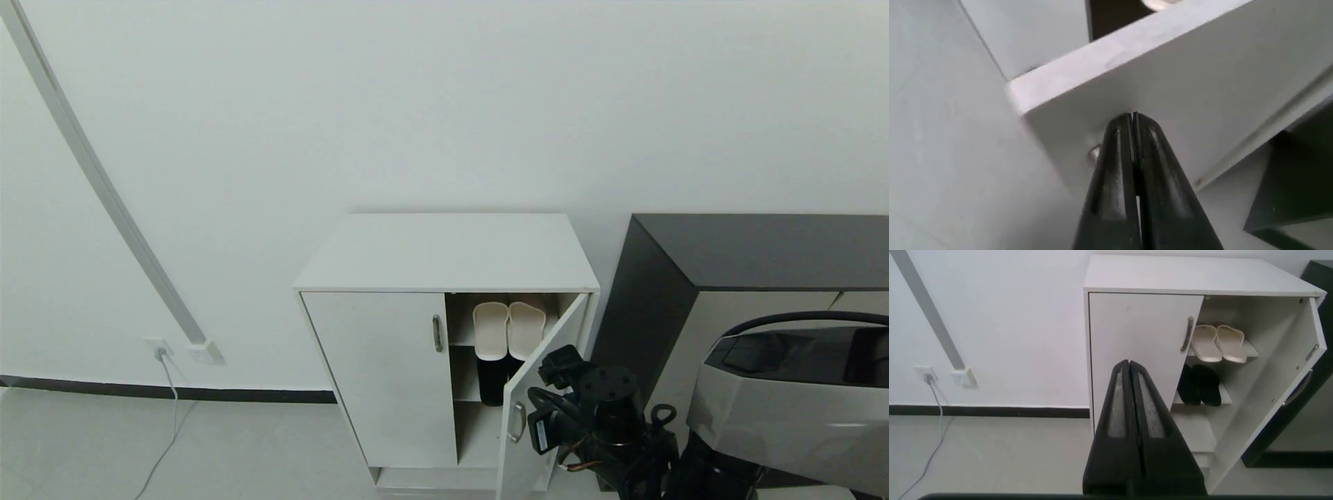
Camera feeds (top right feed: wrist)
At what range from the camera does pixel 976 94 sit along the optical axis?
992 mm

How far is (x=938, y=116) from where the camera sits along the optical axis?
0.967 metres

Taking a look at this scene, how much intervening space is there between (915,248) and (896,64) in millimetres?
620

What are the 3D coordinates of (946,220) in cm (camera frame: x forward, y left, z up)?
(85.6, 46.1, -26.8)

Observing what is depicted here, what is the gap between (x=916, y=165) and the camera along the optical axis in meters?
0.914

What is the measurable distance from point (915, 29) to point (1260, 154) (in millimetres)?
1225

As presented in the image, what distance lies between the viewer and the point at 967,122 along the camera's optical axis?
0.952 metres

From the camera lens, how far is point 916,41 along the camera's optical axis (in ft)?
3.592

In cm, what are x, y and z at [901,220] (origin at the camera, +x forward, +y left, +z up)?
(86.9, 59.4, -27.2)

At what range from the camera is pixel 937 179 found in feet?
2.931

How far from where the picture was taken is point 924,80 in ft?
3.367

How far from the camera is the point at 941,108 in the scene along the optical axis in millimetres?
978

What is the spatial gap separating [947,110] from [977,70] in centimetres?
15.8

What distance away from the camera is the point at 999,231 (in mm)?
833

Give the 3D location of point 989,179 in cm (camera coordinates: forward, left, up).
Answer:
(88.0, 34.7, -15.5)
